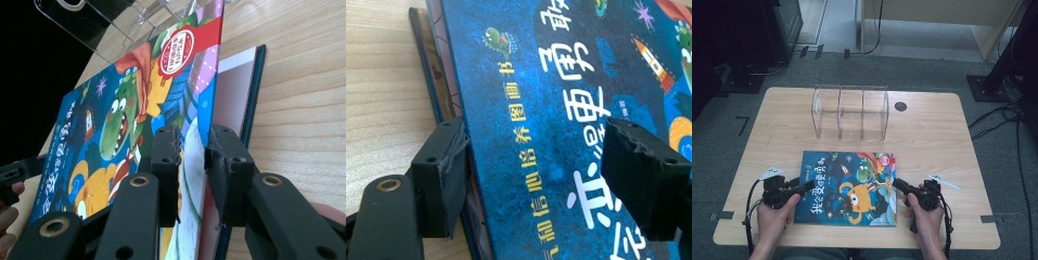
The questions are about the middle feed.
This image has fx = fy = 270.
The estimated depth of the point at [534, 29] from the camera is 11.6 cm.
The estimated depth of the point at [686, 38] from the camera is 22.2 cm.
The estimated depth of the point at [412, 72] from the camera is 13.1 cm.
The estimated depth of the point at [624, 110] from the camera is 13.7 cm.
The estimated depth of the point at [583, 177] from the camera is 10.3 cm.
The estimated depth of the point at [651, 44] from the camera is 18.4 cm.
